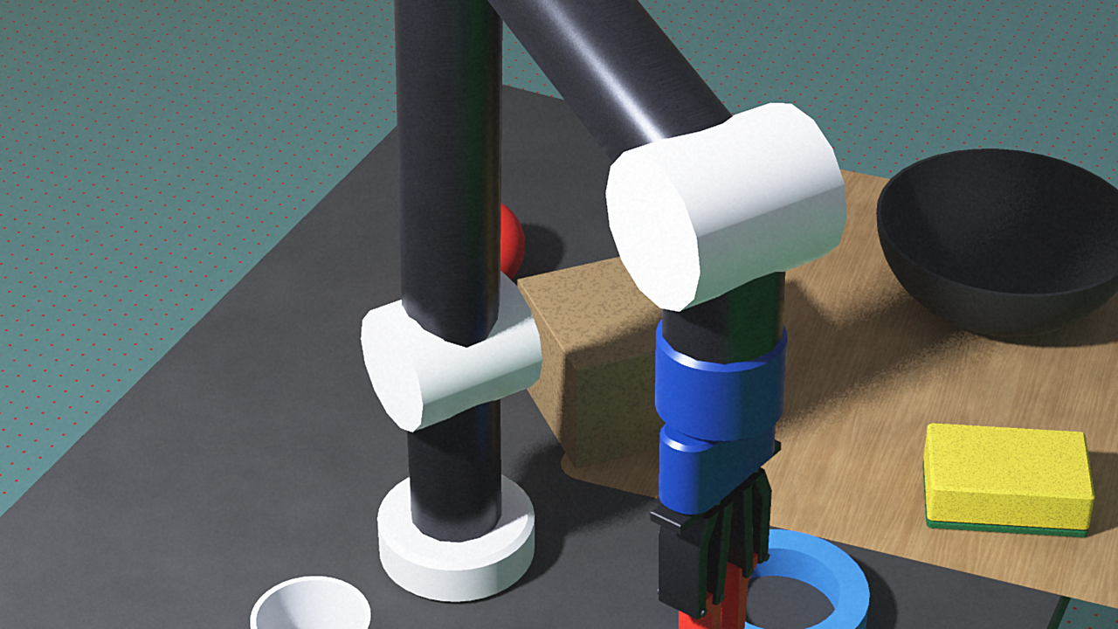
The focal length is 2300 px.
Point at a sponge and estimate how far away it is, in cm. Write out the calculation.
Position in the image: (1007, 480)
Edge pixels: (923, 475), (1092, 485)
Size in pixels = √((1092 − 923)² + (485 − 475)²) = 169 px
Actual size ≈ 11.0 cm
Depth = focal length × actual size / size in pixels = 2300 × 11.0 / 169 = 149.7 cm
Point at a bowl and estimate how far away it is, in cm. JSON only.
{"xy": [1002, 239], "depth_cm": 178.3}
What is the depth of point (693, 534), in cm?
115.7
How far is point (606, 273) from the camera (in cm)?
162.0
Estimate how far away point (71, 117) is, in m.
3.573
